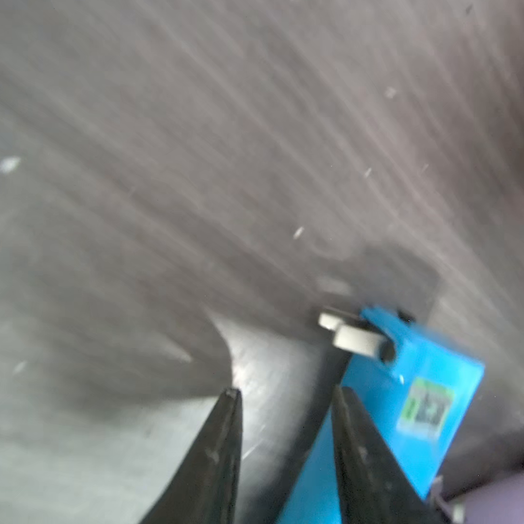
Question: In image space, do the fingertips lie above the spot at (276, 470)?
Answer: Yes.

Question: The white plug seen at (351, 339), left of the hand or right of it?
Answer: Right.

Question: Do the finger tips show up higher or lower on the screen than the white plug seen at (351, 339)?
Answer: Lower.

